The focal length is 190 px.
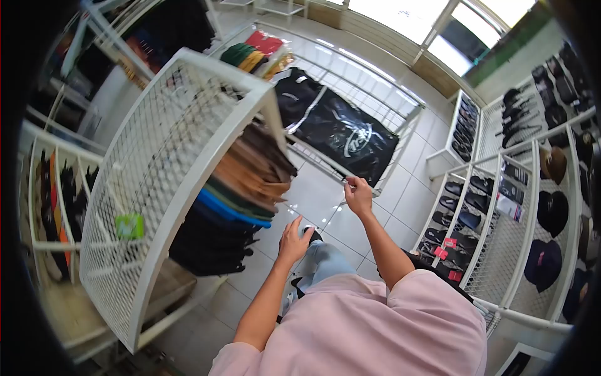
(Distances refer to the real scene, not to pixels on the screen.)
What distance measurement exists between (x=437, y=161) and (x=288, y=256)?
1671mm

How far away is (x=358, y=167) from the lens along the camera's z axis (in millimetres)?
780

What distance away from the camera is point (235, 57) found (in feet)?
2.71

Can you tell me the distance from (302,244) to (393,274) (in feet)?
0.83

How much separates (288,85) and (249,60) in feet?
0.88

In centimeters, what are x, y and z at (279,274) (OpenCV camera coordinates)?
(-7.8, 21.3, 43.4)

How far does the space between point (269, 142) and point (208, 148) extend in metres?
0.30

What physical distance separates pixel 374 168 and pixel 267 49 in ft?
3.10

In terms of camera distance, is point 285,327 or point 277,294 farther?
point 277,294

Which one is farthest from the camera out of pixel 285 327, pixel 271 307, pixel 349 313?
pixel 271 307

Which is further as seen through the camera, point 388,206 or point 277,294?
point 388,206

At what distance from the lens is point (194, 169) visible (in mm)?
331

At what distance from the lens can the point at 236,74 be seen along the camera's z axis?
0.37 metres

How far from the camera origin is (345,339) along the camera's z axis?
0.727ft

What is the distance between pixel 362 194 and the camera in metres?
0.57

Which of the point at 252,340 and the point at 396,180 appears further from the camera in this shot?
the point at 396,180

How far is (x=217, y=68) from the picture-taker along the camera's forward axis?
379 millimetres

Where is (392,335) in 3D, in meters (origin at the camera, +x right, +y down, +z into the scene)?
(0.111, 0.202, 0.187)

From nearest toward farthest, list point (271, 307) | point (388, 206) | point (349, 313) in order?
point (349, 313) < point (271, 307) < point (388, 206)

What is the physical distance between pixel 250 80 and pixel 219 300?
1.50 metres

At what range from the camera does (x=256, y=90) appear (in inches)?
14.29

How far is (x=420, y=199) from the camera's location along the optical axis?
143.3 centimetres

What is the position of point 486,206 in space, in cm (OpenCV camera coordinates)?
(104.6, 11.9, 79.2)
